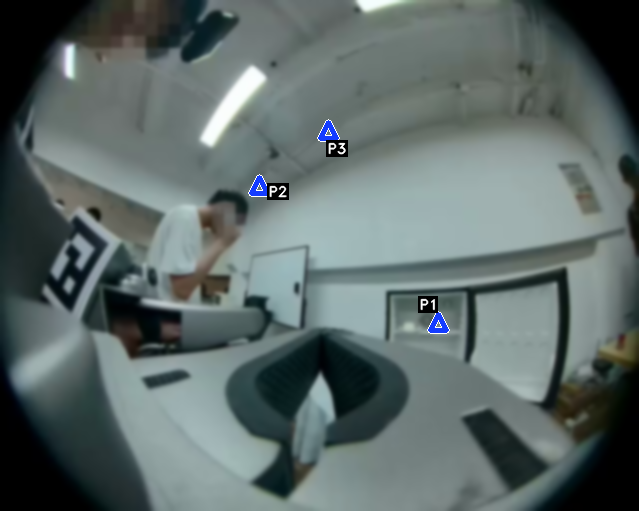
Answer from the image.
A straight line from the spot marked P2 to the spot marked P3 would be 170 cm long.
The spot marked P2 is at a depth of 264 cm.
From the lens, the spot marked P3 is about 153 cm away.
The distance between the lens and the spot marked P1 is 70 cm.
